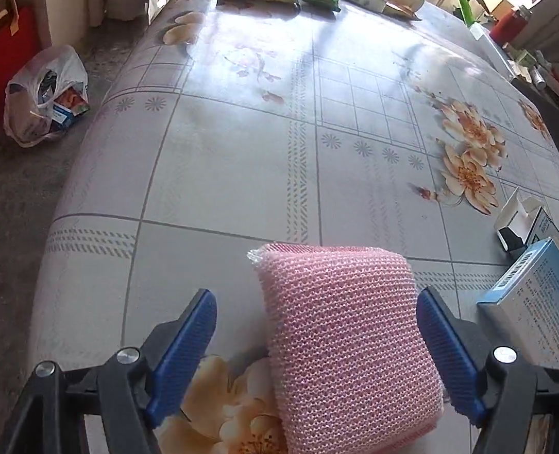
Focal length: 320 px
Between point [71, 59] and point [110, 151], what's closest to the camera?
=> point [110, 151]
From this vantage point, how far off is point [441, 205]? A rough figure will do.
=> 22cm
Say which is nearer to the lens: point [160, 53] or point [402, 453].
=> point [402, 453]
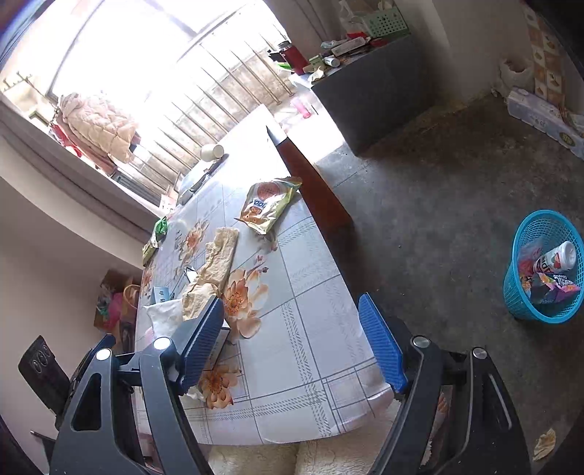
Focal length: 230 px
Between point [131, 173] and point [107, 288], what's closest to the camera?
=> point [107, 288]
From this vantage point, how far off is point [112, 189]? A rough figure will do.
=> 103cm
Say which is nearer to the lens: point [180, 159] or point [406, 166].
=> point [406, 166]
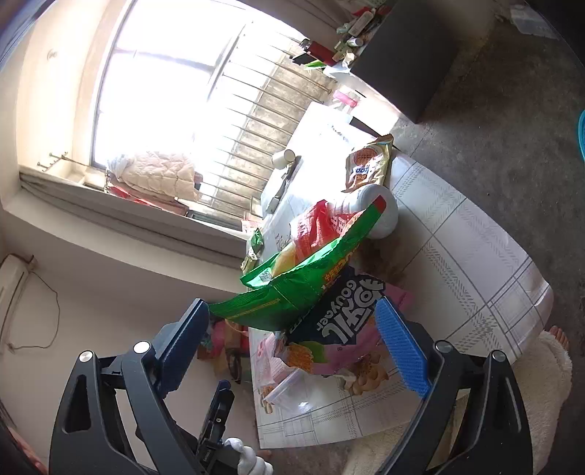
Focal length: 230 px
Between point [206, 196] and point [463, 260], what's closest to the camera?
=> point [463, 260]
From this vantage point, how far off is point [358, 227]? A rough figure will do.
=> 16cm
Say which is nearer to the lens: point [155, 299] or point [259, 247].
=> point [259, 247]
